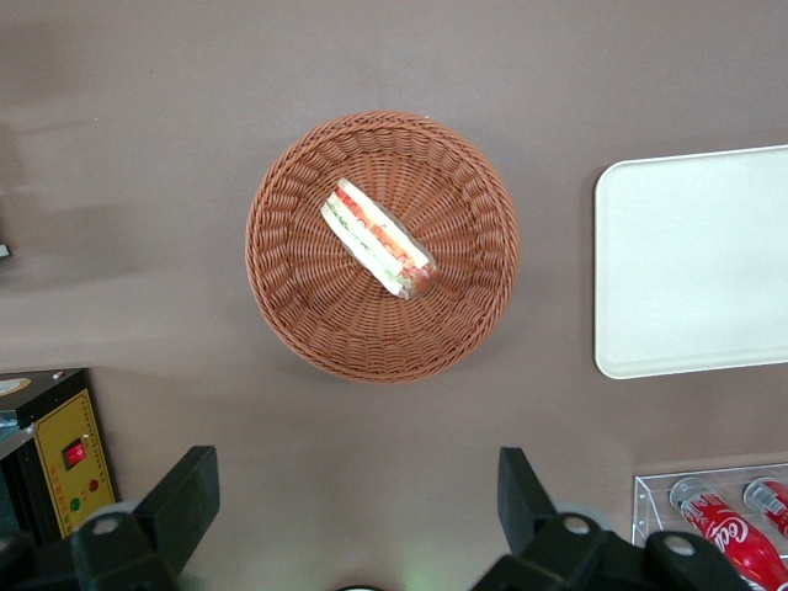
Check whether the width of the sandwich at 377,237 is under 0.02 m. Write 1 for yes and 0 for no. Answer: 0
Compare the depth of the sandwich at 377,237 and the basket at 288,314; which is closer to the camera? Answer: the sandwich
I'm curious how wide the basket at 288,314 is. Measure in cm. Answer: around 29.1 cm
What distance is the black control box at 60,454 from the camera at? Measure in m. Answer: around 0.530 m
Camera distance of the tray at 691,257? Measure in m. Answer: around 0.573 m
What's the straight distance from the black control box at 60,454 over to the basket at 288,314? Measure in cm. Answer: around 29.7 cm
